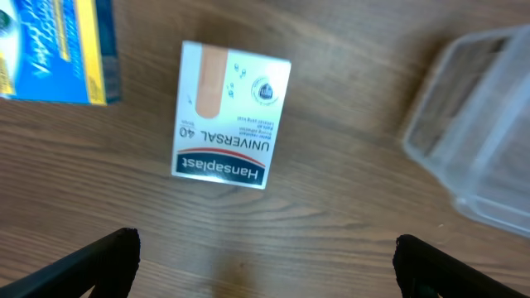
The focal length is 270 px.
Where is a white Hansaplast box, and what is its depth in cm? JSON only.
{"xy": [233, 82], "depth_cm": 20.1}
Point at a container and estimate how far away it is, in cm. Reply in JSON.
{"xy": [466, 140], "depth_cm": 16.5}
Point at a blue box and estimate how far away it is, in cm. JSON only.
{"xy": [60, 67], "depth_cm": 20.2}
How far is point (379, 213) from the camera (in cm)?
28.0
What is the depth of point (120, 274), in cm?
8.4
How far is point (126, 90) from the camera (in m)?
0.235
